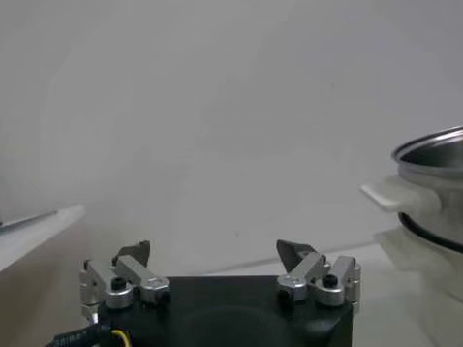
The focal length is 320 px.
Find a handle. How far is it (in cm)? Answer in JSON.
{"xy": [400, 196], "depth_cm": 29.7}
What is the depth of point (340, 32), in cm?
57.5
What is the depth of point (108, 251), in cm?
69.4
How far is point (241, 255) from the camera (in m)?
0.663
